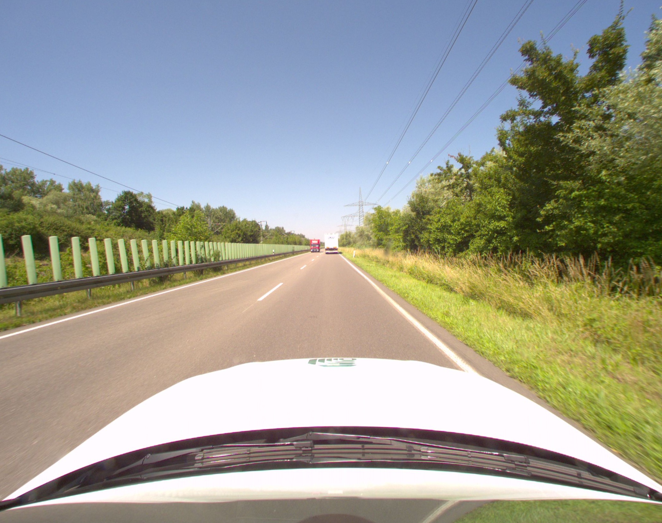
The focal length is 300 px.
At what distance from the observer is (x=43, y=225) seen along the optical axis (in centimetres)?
3649

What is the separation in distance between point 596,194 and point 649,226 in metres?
1.45

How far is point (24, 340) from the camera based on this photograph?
515 centimetres

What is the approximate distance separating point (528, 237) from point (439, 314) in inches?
277

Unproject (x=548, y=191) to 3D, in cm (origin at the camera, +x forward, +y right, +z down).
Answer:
(1055, 772, -247)

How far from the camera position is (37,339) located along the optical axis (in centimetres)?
524

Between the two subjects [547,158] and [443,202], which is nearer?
[547,158]

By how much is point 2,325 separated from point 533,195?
14.5 meters

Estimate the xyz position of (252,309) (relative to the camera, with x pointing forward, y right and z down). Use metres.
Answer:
(7.51, -1.99, 1.18)

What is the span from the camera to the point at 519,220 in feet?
36.3

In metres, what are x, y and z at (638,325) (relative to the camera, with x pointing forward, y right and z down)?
(4.31, 4.34, 0.89)

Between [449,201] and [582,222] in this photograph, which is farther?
[449,201]

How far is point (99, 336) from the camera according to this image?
17.7ft

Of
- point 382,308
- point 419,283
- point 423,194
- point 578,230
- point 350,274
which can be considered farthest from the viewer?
point 423,194

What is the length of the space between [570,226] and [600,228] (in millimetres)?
700

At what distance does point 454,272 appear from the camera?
9773mm

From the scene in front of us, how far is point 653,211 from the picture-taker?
6.75 metres

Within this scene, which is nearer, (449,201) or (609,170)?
(609,170)

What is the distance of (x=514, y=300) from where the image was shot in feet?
21.7

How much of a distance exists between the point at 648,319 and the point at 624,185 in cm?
519

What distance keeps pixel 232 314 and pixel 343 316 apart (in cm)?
257

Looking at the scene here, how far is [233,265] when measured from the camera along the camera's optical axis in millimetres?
22752

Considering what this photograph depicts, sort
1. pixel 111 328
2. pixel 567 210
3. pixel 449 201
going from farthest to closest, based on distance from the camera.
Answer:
pixel 449 201
pixel 567 210
pixel 111 328
